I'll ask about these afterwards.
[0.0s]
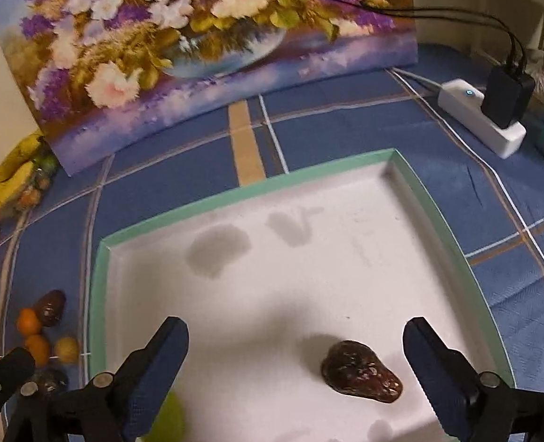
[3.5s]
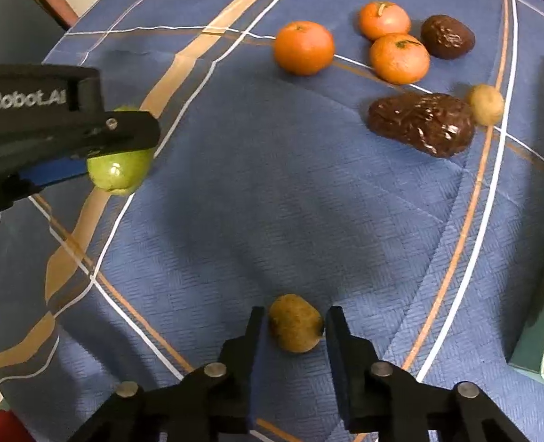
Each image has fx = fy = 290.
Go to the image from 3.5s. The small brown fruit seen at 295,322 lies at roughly 11.3 centimeters from the camera.
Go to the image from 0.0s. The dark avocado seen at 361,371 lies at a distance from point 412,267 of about 9.6 centimeters.
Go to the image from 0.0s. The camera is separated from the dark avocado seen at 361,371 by 14.7 centimeters.
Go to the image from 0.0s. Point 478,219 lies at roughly 21.1 centimeters from the camera.
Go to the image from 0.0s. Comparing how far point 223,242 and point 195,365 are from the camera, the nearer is point 195,365.
